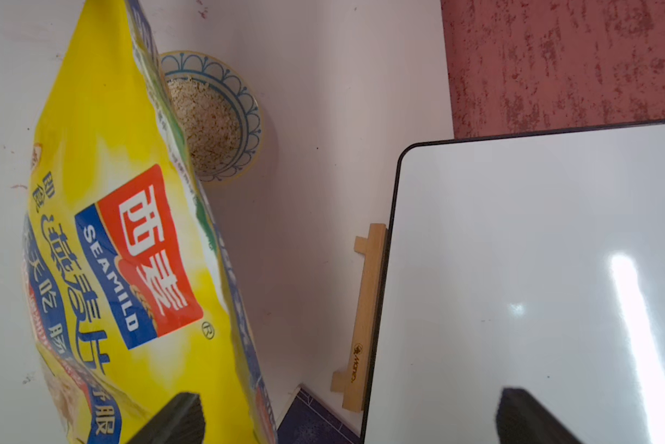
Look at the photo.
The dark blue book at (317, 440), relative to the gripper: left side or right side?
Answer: Left.
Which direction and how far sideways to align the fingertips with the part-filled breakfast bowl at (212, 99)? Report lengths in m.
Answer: Left: 0.14 m.
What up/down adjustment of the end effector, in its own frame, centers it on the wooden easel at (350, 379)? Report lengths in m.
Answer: Down: 0.24 m.
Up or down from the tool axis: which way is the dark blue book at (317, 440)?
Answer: Down.
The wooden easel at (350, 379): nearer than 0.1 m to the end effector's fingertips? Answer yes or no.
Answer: No.
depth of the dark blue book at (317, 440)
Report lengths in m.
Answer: ~0.40 m.
